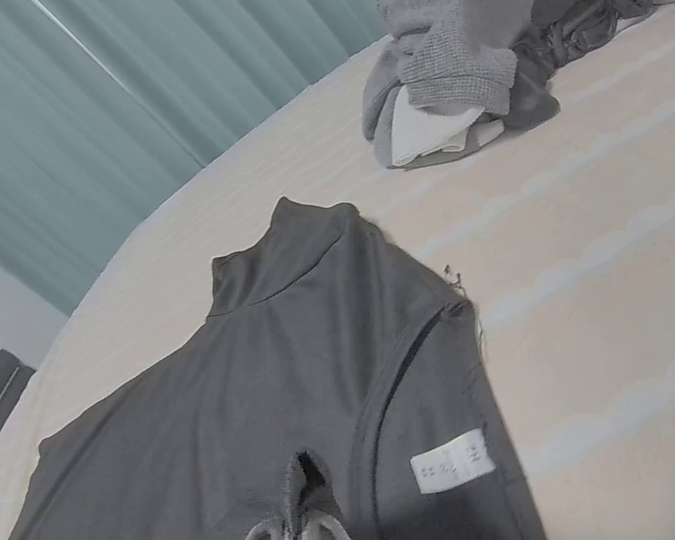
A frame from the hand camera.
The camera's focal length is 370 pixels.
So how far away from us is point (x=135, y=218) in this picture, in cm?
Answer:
Approximately 178.4 centimetres.
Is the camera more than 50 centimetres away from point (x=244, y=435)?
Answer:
No.
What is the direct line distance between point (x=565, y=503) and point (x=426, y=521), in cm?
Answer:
Approximately 5.3 centimetres.
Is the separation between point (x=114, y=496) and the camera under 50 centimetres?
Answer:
Yes.
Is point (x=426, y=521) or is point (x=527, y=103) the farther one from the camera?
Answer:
Point (x=527, y=103).
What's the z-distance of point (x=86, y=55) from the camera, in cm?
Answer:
Approximately 128.9 centimetres.
